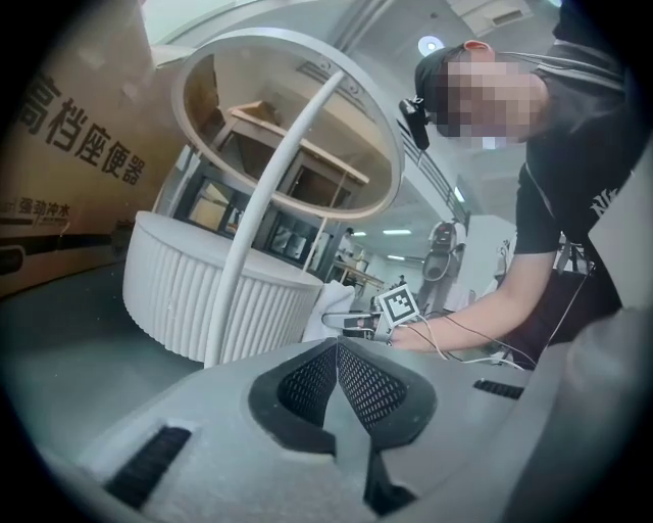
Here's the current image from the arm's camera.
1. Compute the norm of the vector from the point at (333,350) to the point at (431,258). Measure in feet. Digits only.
7.1
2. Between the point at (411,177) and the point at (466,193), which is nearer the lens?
point at (411,177)
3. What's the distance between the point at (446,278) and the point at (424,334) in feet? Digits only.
6.2
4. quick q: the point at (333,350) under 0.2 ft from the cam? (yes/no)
No.
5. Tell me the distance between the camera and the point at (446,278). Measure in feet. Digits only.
5.5
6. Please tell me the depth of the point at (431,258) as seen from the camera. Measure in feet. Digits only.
5.9
